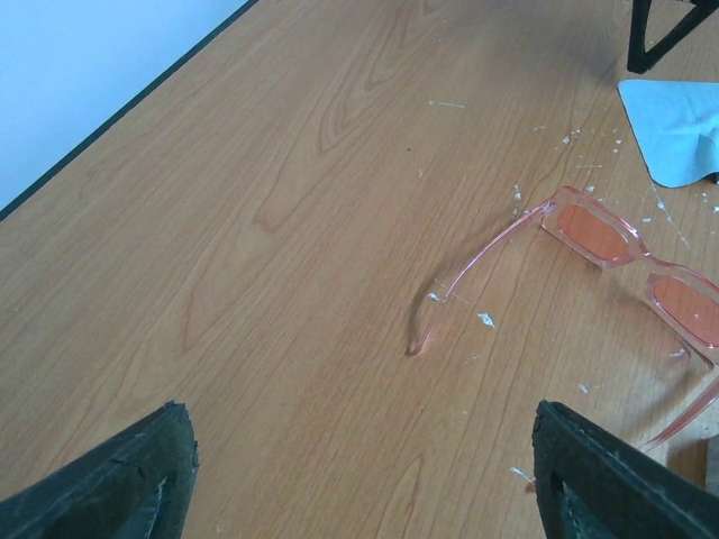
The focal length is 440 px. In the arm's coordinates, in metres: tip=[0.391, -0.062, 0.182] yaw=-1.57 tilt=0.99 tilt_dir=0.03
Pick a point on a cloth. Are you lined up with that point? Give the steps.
Cloth: pixel (674, 128)
Going straight down, the gripper lands at: (378, 500)
Offset right in the image ≈ 0.264 m
Offset up in the image ≈ 0.286 m
Image right, in the arm's axes = (cos(yaw), sin(yaw)) = (cos(-1.57), sin(-1.57)) = (0.001, -1.000)
Image up, in the arm's axes = (-sin(yaw), cos(yaw)) = (1.000, 0.001)
Move = offset right × image right + offset up × image up = 0.264 × (0.001, -1.000) + 0.286 × (1.000, 0.001) = (0.286, -0.264) m
Goal = tip + move = (0.391, -0.062) + (0.286, -0.264) = (0.677, -0.326) m
Length of the move = √(0.286² + (-0.264)²) = 0.389 m
Lined up (within 0.02 m)? 0.389 ≥ 0.02, so no
